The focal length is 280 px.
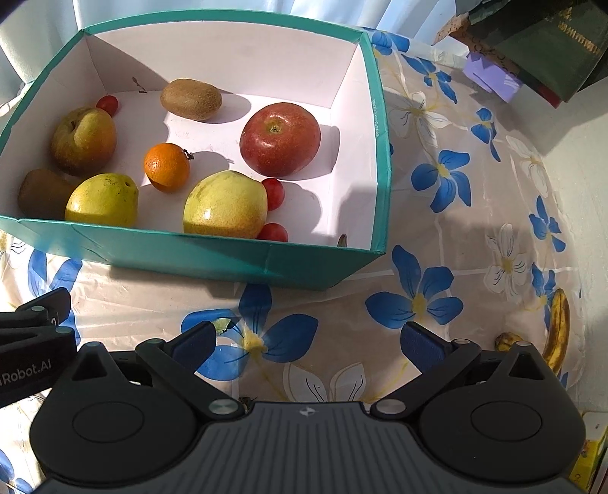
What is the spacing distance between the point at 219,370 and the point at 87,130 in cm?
22.5

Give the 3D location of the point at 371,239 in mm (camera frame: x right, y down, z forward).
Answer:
(33, -8, 145)

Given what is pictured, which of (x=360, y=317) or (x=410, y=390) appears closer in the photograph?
(x=410, y=390)

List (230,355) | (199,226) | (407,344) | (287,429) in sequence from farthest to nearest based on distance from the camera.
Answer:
1. (230,355)
2. (199,226)
3. (407,344)
4. (287,429)

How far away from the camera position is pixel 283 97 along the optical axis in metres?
0.268

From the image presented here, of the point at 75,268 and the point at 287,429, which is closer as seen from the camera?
the point at 287,429

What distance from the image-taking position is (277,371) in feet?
0.673

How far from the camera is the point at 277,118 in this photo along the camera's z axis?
202 mm

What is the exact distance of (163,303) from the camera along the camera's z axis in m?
0.200

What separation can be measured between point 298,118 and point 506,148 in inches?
14.13

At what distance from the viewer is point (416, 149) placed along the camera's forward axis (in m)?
0.292

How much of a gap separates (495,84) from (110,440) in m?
0.448

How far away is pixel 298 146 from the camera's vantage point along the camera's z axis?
0.208m

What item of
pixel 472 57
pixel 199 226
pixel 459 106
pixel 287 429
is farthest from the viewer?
pixel 459 106

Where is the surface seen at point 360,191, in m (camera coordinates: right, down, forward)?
(0.034, -0.041, 0.178)

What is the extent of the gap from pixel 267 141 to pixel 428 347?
179 mm

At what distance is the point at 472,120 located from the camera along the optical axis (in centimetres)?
33.3

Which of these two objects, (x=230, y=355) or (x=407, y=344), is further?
(x=230, y=355)

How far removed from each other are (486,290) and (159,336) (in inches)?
12.53

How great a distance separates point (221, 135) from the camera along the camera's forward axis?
0.247 meters

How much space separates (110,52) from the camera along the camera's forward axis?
179 millimetres

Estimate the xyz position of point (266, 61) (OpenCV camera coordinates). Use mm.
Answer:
(-39, -185, 221)

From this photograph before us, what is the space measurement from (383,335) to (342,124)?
0.630ft
